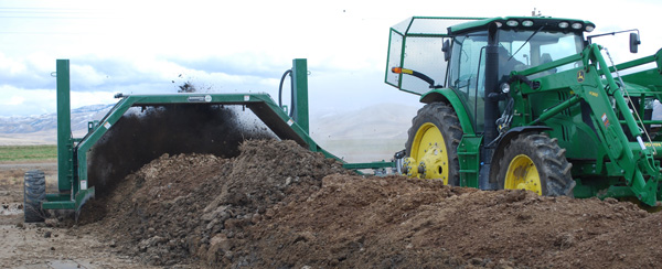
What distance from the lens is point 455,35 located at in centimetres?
819

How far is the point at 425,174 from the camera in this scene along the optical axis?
328 inches

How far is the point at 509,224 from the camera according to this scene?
179 inches

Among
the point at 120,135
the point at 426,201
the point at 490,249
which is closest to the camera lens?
the point at 490,249

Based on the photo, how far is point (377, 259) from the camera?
4.78 meters

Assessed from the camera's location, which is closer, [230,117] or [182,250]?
[182,250]

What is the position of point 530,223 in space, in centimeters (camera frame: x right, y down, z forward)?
(134, 60, 449)

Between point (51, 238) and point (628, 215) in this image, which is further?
point (51, 238)

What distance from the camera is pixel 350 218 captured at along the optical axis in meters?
5.90

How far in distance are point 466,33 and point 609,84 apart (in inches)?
91.0

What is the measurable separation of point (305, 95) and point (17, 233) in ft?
15.0

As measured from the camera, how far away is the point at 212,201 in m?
7.69

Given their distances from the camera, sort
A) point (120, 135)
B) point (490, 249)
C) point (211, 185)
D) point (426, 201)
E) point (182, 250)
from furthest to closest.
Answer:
point (120, 135) → point (211, 185) → point (182, 250) → point (426, 201) → point (490, 249)

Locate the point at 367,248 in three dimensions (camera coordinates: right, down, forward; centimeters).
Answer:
(28, 87, 510)

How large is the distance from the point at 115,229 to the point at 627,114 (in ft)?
19.8

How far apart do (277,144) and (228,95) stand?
1.76 metres

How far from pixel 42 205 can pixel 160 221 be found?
7.06ft

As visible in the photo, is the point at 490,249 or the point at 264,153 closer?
the point at 490,249

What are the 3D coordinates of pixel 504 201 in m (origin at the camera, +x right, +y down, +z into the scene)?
(1.32, 0.51, 5.07)

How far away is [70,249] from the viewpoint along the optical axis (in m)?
7.38

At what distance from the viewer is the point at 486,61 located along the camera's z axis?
7379 millimetres

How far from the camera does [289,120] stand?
9.92 metres

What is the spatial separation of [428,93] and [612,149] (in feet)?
10.6
